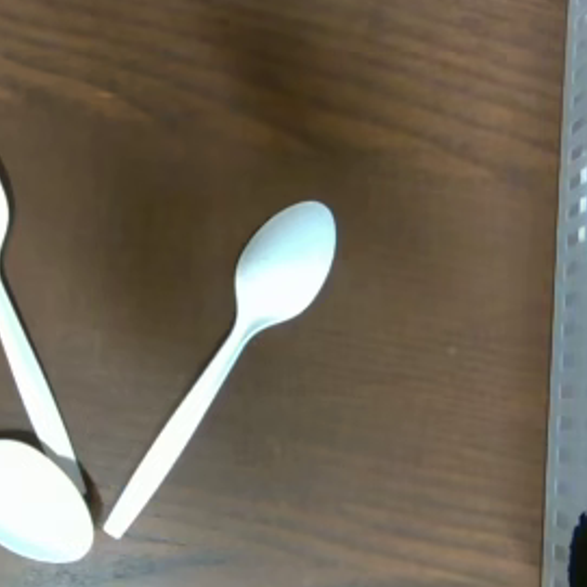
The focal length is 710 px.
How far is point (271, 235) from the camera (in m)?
0.31
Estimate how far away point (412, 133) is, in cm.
32.9
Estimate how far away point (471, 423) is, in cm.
31.2
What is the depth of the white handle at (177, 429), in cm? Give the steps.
True size ≈ 10.2 cm
Edges: (110, 535), (243, 329)
Size in pixels = √((243 - 110)² + (535 - 329)²) = 245 px
Distance = focal length · true size / size in pixels = 710 · 10.2 / 245 = 29.6 cm
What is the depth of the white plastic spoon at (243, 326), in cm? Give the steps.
True size ≈ 16.9 cm
Edges: (106, 532), (324, 206)
Size in pixels = √((324 - 106)² + (532 - 206)²) = 392 px
Distance = focal length · true size / size in pixels = 710 · 16.9 / 392 = 30.6 cm
